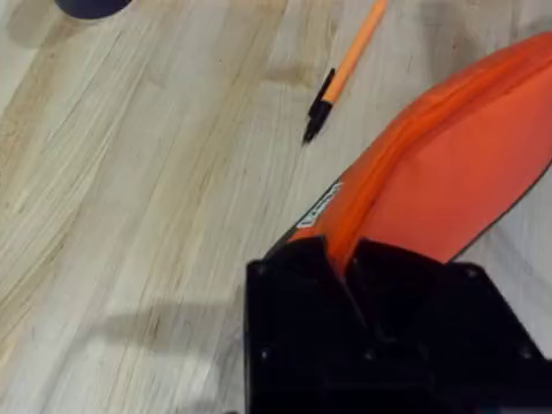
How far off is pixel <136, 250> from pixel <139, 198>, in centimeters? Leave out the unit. 3.8
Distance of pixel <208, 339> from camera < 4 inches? No.
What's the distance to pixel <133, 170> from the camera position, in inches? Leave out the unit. 11.7
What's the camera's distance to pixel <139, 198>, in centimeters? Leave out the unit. 28.9
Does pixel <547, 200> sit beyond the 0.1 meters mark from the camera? Yes.
